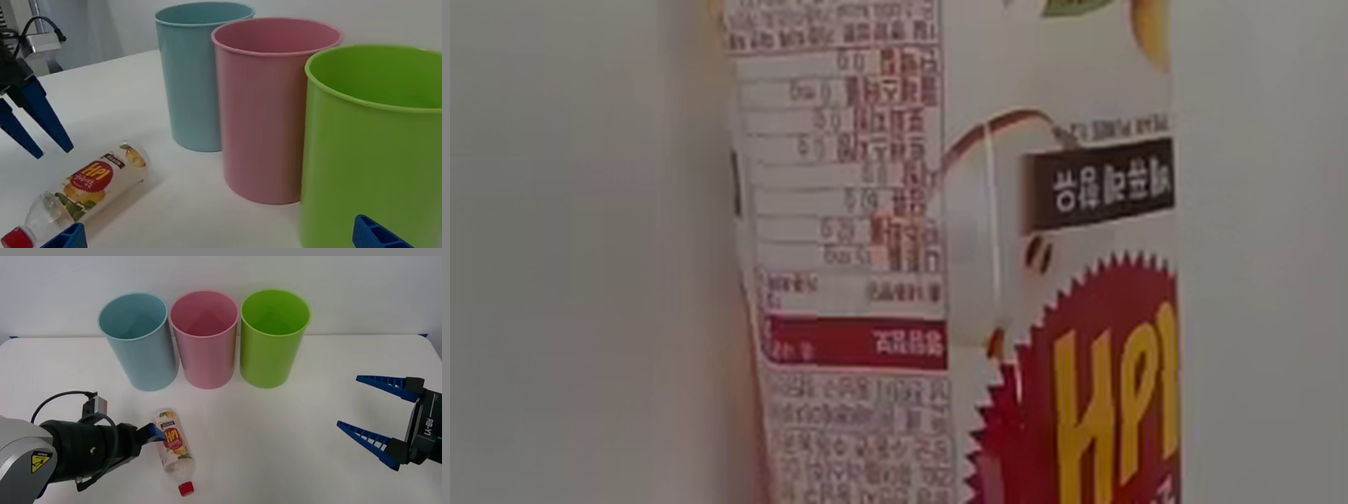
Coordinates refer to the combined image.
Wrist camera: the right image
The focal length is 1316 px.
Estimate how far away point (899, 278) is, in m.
0.172
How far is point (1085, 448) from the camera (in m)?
0.178
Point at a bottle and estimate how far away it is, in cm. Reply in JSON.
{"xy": [965, 485], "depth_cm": 17.4}
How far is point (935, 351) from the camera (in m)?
0.172
